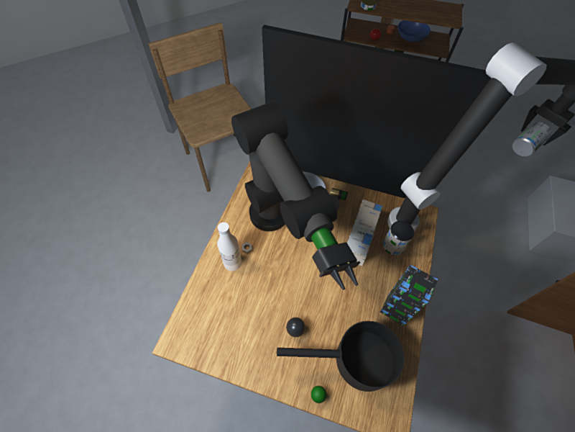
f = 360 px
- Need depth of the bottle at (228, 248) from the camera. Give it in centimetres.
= 104
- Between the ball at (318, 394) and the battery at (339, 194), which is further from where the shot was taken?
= battery
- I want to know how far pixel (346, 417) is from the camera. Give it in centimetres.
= 95
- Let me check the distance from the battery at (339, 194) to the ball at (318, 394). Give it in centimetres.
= 66
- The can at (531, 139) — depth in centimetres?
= 119
